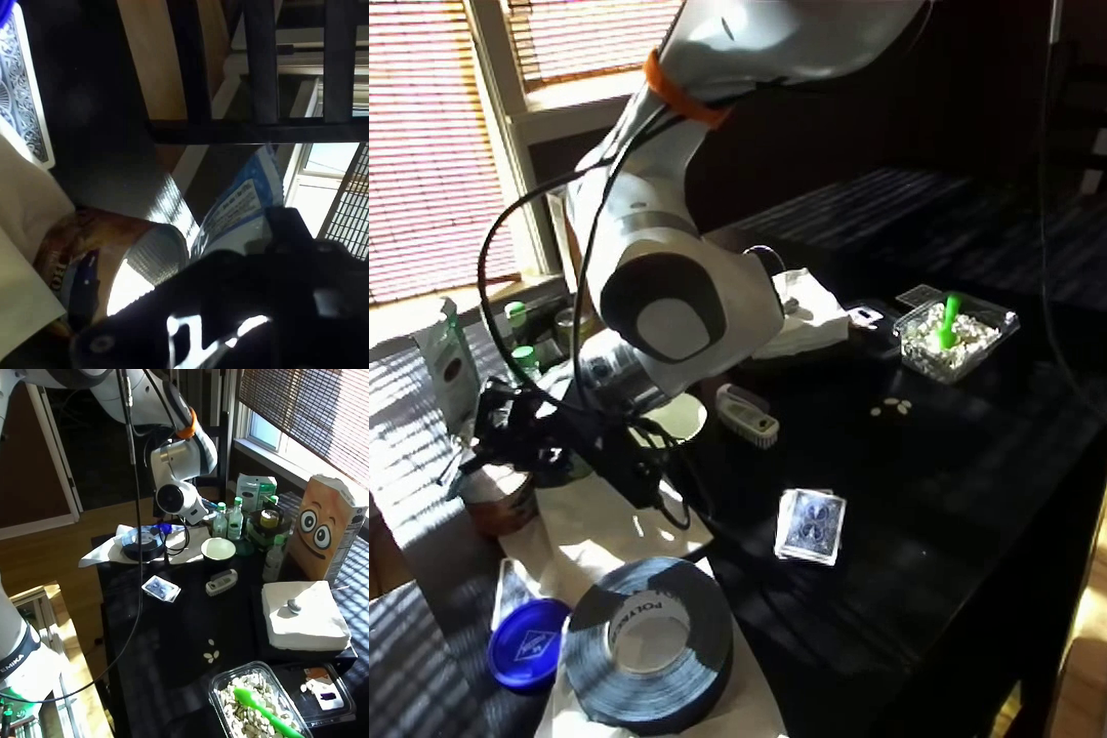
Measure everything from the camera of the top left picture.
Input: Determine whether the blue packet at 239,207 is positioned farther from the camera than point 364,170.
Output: no
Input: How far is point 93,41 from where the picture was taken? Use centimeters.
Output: 24.9 cm
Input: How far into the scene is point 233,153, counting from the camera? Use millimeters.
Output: 1734 mm
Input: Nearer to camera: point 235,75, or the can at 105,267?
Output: the can at 105,267
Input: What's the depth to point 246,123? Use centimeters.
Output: 70.5 cm
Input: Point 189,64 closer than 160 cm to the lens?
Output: yes
